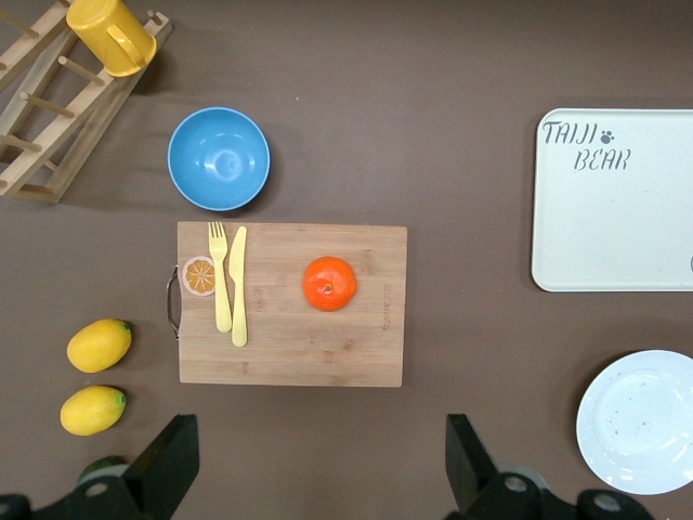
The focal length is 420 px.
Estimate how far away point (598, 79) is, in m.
0.602
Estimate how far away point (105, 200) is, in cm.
60.6
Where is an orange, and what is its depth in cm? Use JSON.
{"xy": [330, 284], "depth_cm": 55.1}
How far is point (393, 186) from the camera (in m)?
0.611
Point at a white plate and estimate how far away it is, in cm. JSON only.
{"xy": [636, 408], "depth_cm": 64.1}
